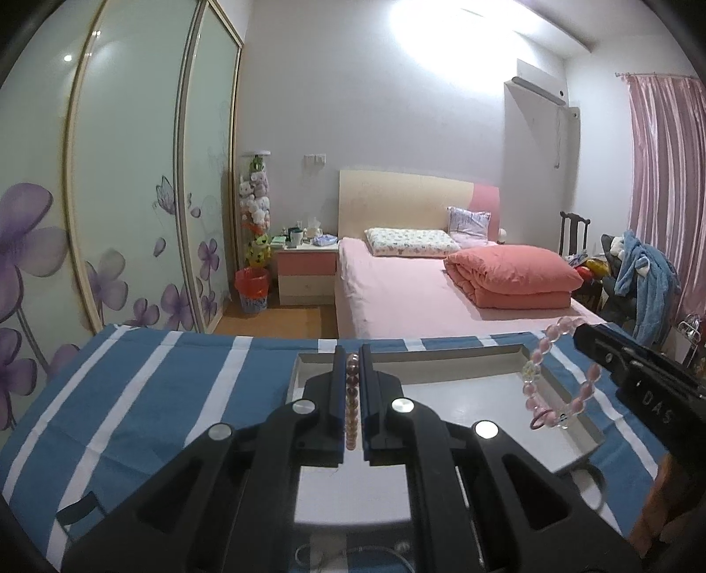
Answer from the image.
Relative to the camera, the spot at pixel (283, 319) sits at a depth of 186 centimeters.
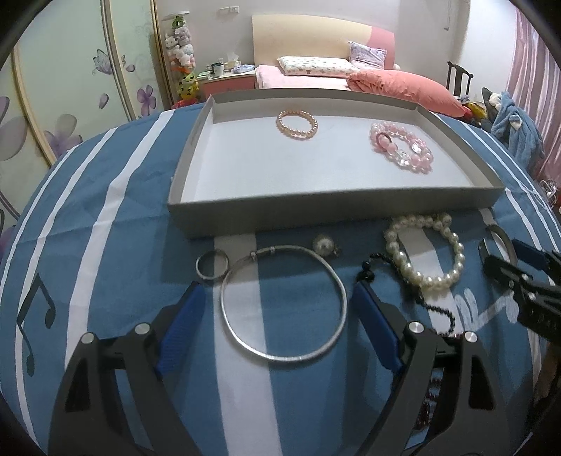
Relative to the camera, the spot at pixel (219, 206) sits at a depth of 11 centimeters.
